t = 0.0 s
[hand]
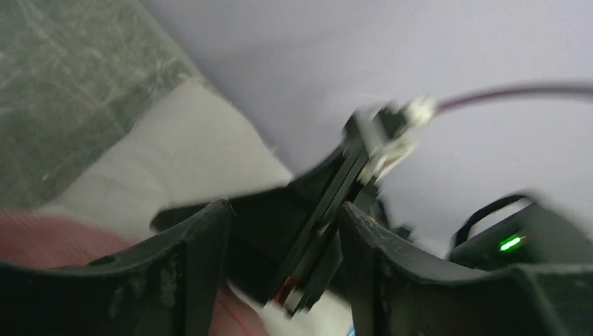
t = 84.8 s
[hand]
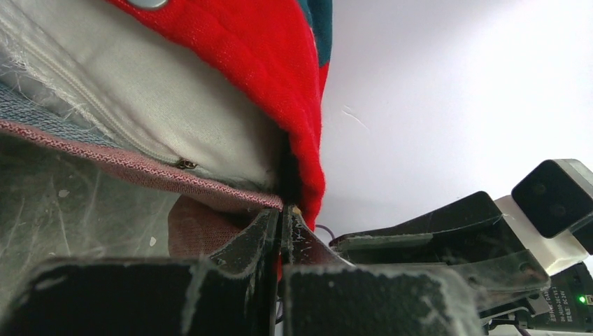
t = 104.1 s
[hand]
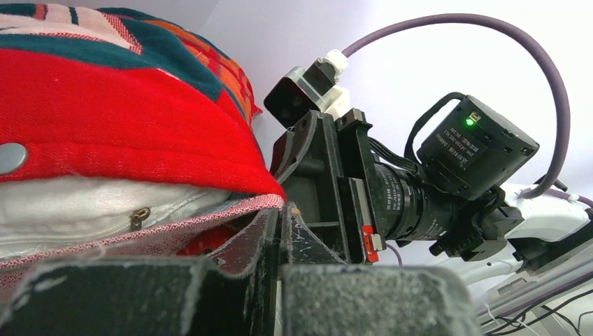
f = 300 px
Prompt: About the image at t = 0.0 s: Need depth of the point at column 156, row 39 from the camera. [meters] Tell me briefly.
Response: That's 0.467 m.

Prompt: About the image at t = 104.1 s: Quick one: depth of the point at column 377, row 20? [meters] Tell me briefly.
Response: Estimated at 0.678 m.

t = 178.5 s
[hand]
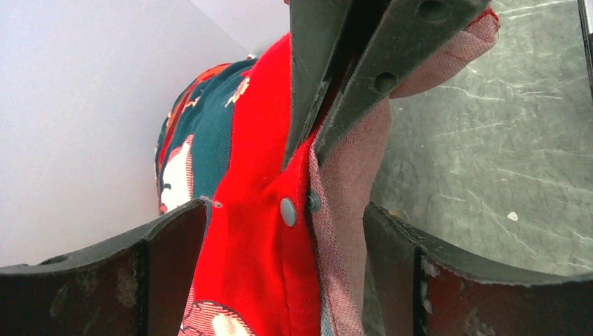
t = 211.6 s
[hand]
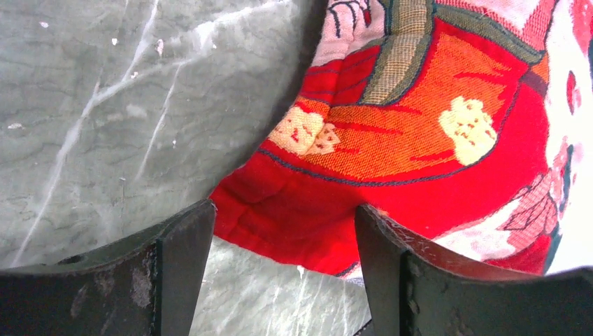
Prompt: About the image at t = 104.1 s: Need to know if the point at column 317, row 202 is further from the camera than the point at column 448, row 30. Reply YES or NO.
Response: NO

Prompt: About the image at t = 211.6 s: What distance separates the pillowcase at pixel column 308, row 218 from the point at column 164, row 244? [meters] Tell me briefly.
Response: Roughly 0.068 m in a straight line.

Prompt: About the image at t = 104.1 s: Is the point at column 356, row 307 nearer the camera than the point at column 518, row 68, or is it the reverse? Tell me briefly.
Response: That's the point at column 356, row 307.

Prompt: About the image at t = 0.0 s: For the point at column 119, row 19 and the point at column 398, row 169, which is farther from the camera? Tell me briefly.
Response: That would be the point at column 398, row 169.

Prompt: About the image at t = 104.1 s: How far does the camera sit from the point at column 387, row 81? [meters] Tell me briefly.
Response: 0.691 m from the camera.

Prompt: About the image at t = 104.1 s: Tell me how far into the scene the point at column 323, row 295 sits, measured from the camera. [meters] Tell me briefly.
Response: Roughly 0.032 m from the viewpoint.

